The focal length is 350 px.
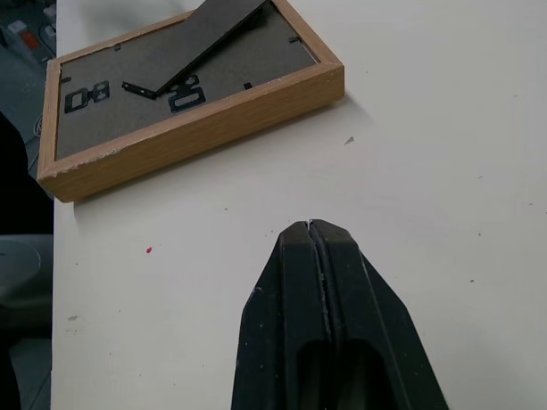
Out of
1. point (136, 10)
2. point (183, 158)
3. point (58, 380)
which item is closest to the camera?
point (58, 380)

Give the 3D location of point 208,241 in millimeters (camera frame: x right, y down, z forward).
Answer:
(-29, 17, 160)

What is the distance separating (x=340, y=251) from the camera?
0.07 m

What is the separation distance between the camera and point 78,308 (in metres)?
0.15

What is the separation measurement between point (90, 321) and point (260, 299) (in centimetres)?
11.7

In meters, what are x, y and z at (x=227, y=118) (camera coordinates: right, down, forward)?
(-0.023, -0.045, 0.181)

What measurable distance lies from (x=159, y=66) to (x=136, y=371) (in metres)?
0.17

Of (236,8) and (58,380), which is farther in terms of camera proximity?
(236,8)

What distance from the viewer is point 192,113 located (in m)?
0.18

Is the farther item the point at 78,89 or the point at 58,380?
the point at 78,89

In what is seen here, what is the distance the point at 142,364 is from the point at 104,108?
143 mm

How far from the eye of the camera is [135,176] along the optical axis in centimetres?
18.8

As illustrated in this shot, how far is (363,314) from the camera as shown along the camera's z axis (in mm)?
60

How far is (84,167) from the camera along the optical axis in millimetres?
175

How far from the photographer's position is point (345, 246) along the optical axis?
76 millimetres

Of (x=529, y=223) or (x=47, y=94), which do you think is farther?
(x=47, y=94)

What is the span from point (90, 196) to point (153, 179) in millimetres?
36

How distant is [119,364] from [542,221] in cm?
17.8

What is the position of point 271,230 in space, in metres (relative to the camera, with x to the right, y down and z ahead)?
(-0.001, 0.011, 0.159)

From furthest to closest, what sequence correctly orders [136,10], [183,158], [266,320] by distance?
1. [136,10]
2. [183,158]
3. [266,320]

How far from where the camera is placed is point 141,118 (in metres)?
0.19

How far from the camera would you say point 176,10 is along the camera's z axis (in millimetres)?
291

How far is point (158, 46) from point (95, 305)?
6.42 inches
